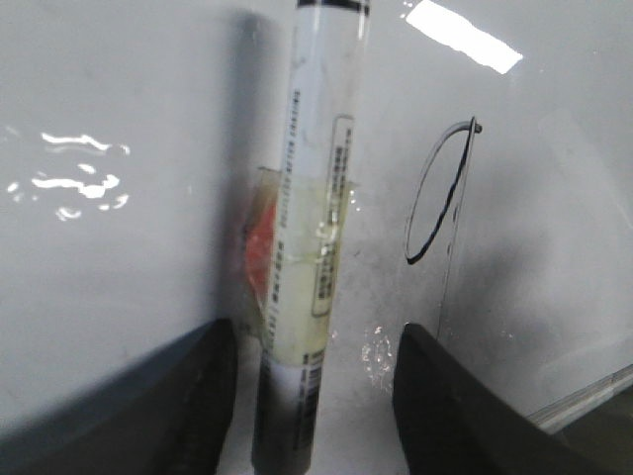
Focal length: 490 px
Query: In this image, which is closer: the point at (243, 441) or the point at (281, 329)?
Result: The point at (281, 329), I think.
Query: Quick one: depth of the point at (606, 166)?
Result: 30 centimeters or so.
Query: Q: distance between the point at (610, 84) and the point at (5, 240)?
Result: I'd say 30 centimeters.
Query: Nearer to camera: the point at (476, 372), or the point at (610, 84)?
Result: Looks like the point at (476, 372).
